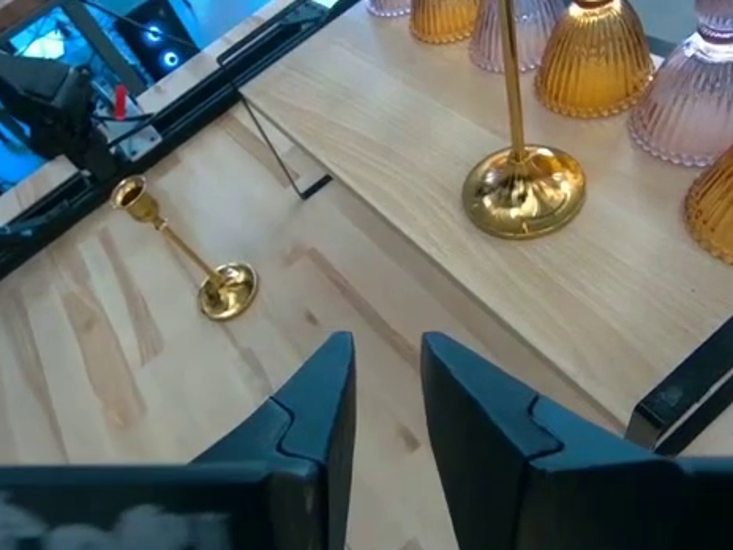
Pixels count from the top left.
* **depth at pixel (708, 78) (meters):** 0.249
* **depth of pixel (16, 395) (meters):** 0.529
* **pixel (16, 395) ↔ pixel (469, 484) distance (meters):** 0.602
* **pixel (30, 449) depth estimate (meters):** 0.485
* **depth to pixel (22, 441) (meters):** 0.494
